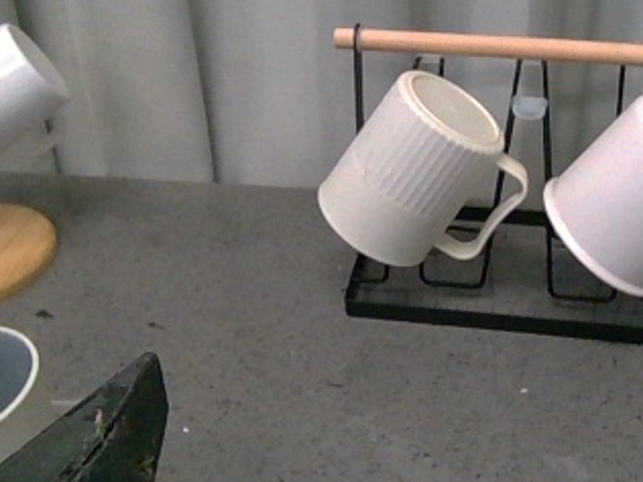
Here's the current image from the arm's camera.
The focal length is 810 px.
[request] What is the depth value of the spot at 123,478 in m?
[reply] about 0.090 m
[request] Can you tell me which is farther away, the spot at 49,338 or the spot at 119,55?
[reply] the spot at 119,55
[request] In the actual world, the spot at 206,472 is how far from the spot at 119,55 in m?
[reply] about 0.352 m
[request] The spot at 263,470 closer than the spot at 363,13?
[reply] yes
